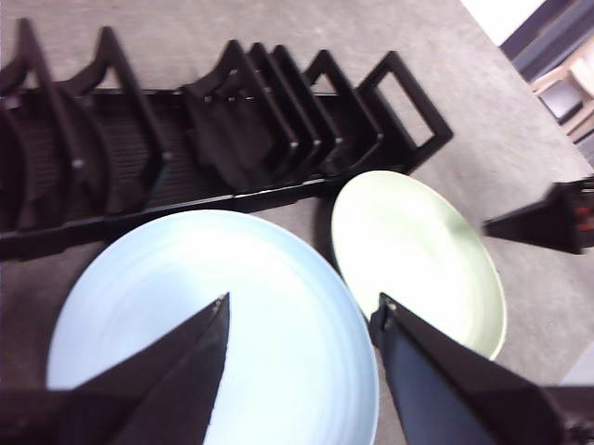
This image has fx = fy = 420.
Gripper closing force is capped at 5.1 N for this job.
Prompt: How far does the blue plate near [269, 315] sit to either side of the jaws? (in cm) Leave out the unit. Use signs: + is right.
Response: -2.6

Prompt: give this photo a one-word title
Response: Dishes

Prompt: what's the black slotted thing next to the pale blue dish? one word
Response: rack

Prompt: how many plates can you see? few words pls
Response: two plates

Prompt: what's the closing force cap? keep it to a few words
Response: 5.1 N

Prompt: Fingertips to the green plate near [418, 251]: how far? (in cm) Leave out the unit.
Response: 32.6

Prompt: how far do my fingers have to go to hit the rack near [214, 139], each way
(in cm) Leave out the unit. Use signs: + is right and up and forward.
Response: [-7.3, +1.5, +23.8]

